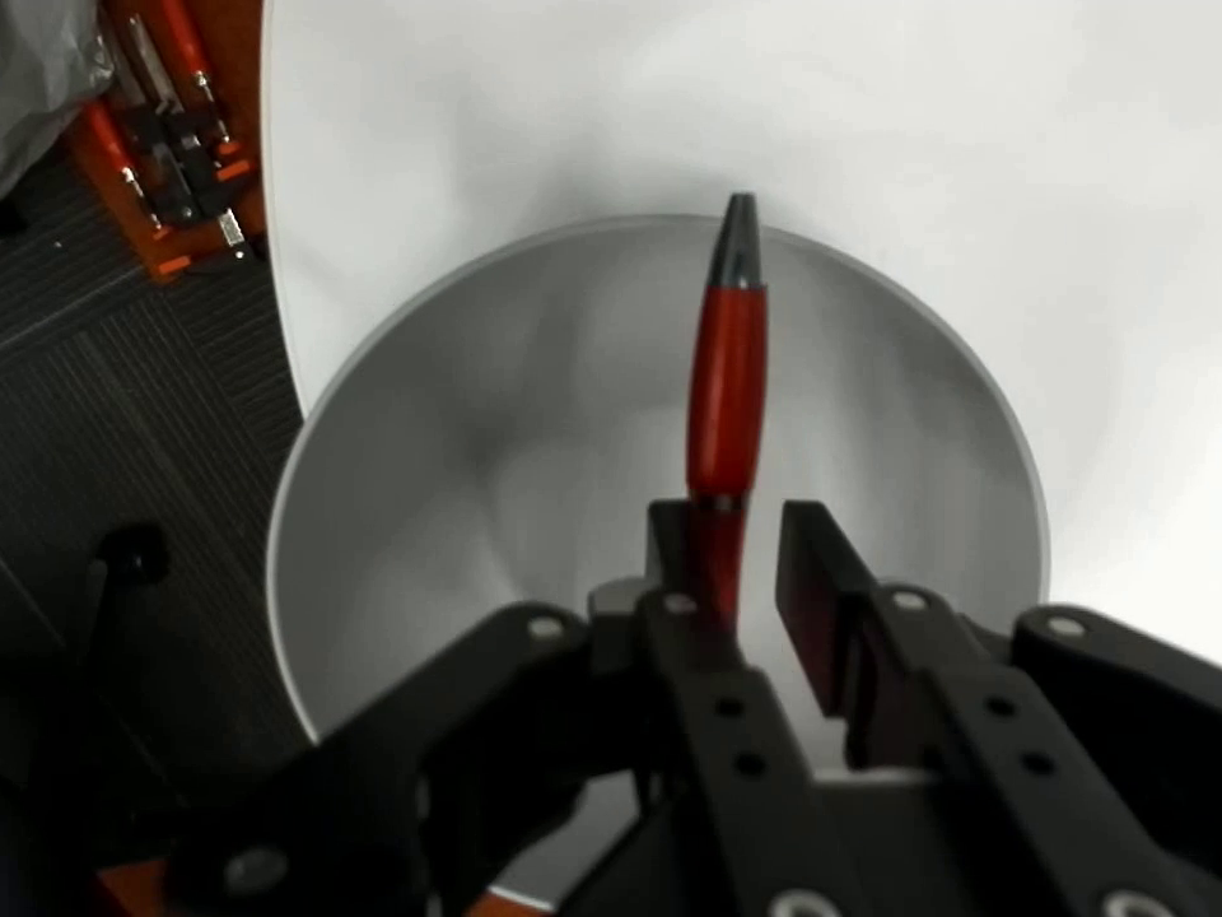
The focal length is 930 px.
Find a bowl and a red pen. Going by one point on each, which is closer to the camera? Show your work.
Bowl: pixel (423, 493), depth ≈ 24.2 cm
Red pen: pixel (726, 382), depth ≈ 16.7 cm
Depths: 16.7 < 24.2
Closer to the camera: red pen
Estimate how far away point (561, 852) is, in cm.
24.3
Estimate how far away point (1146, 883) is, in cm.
7.2
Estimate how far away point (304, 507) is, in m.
0.21
